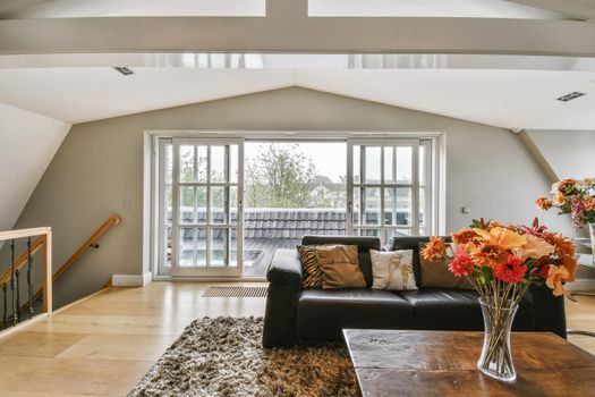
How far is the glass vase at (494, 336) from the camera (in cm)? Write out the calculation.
Opposite edges: (499, 307), (496, 379)
True size ≈ 27.9 cm
Size in pixels = sqrt((499 - 496)^2 + (379 - 307)^2) = 72 px
Focal length ≈ 300 px
Distance from the camera = focal length * true size / size in pixels = 300 * 27.9 / 72 = 116.2 cm
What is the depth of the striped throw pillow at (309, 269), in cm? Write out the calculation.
Opposite edges: (306, 245), (313, 288)
True size ≈ 37.4 cm
Size in pixels = sqrt((313 - 306)^2 + (288 - 245)^2) = 44 px
Distance from the camera = focal length * true size / size in pixels = 300 * 37.4 / 44 = 255.0 cm
